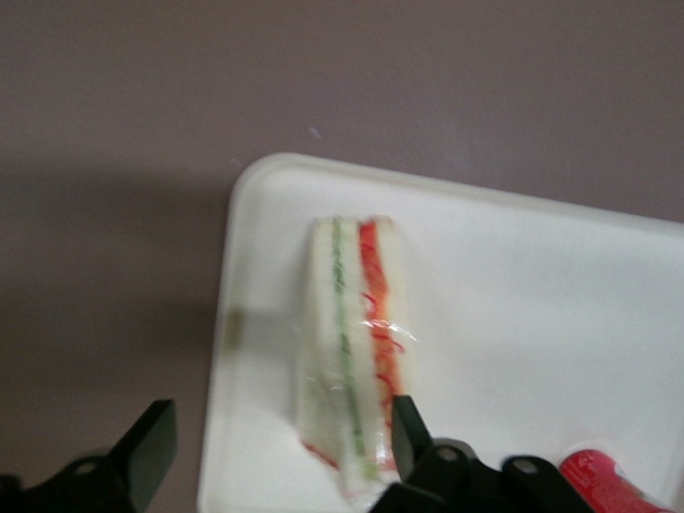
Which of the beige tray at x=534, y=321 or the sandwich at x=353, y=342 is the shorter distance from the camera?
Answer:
The sandwich
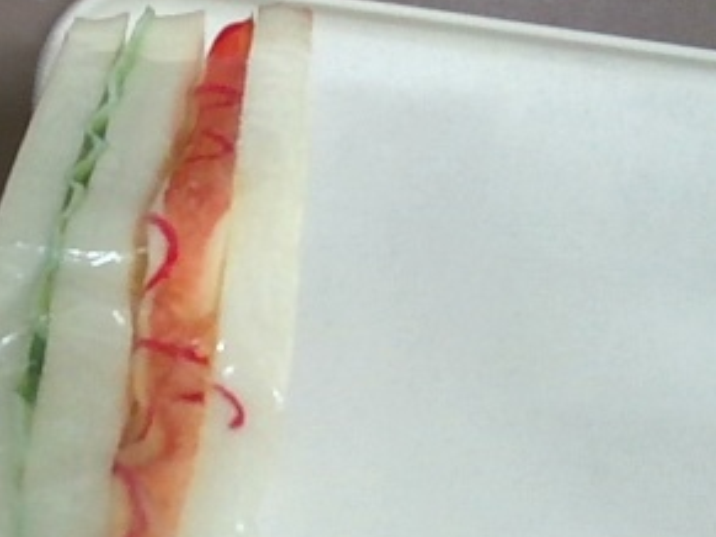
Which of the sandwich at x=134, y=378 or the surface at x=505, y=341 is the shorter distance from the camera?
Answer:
The sandwich at x=134, y=378
